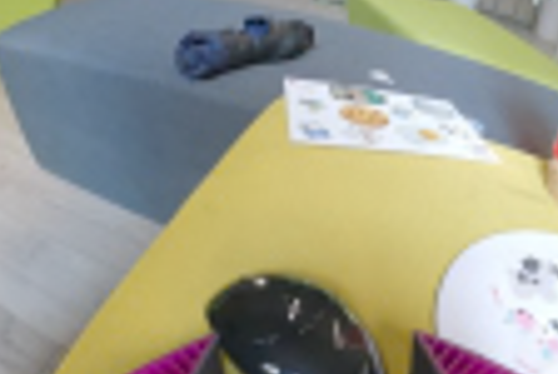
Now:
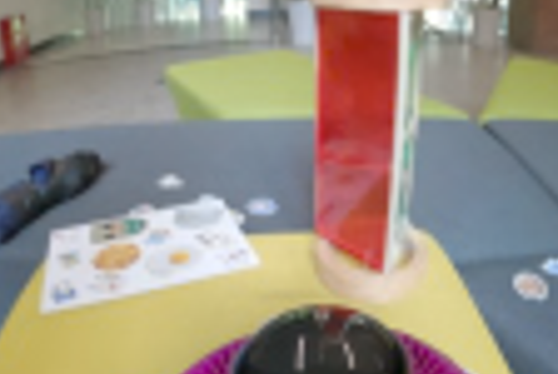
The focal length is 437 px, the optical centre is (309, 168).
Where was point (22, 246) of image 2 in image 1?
[222, 89]
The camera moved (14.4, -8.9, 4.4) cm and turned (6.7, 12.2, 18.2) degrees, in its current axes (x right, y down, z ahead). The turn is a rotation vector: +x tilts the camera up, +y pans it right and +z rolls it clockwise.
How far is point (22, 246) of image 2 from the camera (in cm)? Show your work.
In image 1: (222, 89)
Lens distortion: too large to triangulate
Depth by eye ≈ 49.2 cm
